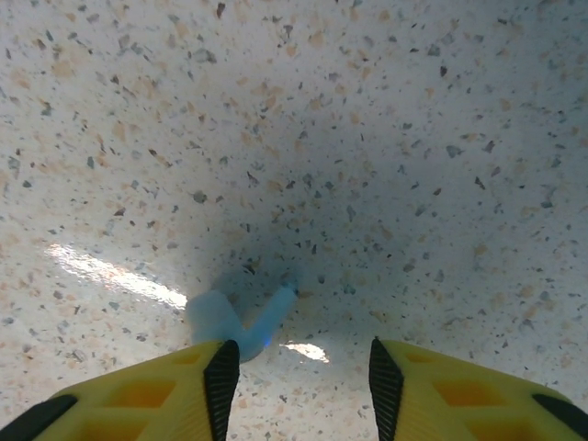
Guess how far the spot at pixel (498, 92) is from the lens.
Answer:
3.7 inches
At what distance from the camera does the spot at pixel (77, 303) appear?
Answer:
4.1 inches
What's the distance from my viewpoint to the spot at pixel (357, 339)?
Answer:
4.3 inches
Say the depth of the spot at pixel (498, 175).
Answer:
3.9 inches
